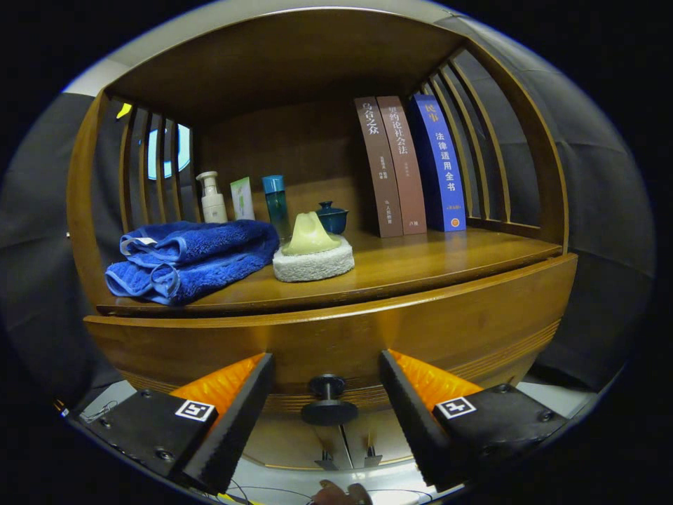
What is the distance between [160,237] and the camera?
233 millimetres

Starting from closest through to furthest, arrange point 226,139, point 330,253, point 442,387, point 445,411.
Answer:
point 445,411
point 442,387
point 330,253
point 226,139

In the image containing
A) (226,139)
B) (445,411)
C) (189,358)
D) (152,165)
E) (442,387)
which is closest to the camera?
(445,411)

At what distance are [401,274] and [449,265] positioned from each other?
0.043m

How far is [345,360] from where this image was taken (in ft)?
0.421

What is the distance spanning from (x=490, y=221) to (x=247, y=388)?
366 millimetres

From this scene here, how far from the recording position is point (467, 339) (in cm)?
13.1

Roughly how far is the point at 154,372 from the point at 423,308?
227 mm

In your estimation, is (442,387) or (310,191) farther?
(310,191)

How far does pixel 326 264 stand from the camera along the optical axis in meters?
0.184

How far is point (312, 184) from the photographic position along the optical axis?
1.568ft

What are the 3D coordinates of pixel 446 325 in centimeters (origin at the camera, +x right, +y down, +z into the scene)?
(7.2, 5.3, 12.9)

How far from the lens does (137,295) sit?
15.3 centimetres

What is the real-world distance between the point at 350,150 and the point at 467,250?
1.227ft

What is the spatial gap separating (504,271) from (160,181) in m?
0.505

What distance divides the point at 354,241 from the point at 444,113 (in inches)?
12.96

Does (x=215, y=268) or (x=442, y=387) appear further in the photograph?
(x=215, y=268)

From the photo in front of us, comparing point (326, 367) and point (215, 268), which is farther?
point (215, 268)

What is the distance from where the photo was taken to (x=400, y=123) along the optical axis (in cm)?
29.2

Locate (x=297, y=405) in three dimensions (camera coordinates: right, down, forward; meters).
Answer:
(-0.027, 0.127, 0.130)

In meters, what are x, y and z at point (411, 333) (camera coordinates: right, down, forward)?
(0.047, 0.056, 0.128)

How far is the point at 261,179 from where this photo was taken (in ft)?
1.549

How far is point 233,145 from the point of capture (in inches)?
17.62
